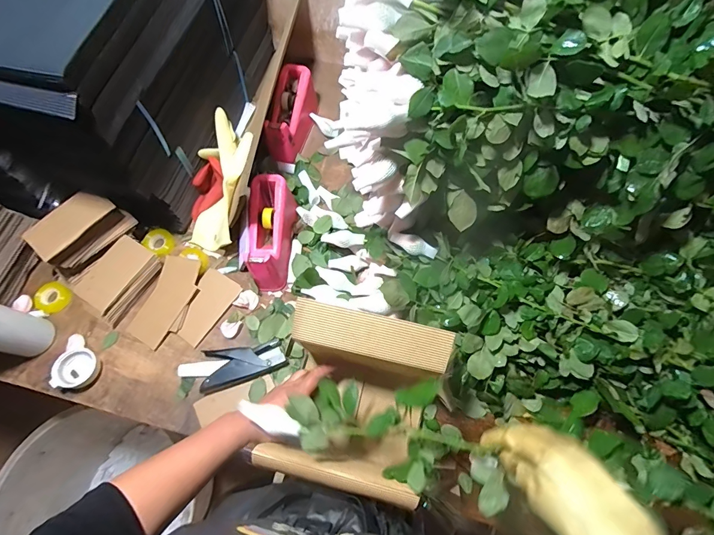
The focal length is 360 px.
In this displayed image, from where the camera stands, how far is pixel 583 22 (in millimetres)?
414

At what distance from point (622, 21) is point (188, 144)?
27.37 inches

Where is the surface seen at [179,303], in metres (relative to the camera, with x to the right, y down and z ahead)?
(-0.336, 0.068, 0.691)

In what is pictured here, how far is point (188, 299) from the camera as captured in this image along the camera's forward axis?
696mm

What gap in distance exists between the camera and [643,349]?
544mm

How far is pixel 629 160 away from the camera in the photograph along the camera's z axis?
1.603 feet

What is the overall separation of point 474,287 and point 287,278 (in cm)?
34.5

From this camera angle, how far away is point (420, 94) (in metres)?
0.420

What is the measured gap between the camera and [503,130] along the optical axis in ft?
1.497

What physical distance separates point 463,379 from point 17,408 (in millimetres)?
2135

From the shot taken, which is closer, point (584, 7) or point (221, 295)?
point (584, 7)

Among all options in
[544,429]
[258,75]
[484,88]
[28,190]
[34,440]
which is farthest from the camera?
[34,440]

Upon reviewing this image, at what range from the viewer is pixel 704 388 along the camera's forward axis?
1.753 feet

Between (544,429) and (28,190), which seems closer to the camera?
(544,429)

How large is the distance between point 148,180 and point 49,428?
90.0cm

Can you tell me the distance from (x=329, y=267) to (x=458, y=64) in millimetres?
404

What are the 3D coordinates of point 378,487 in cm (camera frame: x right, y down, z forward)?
(2.6, 26.5, 43.9)

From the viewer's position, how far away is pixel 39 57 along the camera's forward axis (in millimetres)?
562

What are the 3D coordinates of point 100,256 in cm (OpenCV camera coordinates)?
(-49.0, -2.1, 69.8)

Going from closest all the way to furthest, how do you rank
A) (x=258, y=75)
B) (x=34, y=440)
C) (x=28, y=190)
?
(x=28, y=190) < (x=258, y=75) < (x=34, y=440)

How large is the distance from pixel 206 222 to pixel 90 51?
0.362 meters

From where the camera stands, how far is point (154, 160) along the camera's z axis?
0.627 m

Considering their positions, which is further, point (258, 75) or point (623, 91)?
point (258, 75)
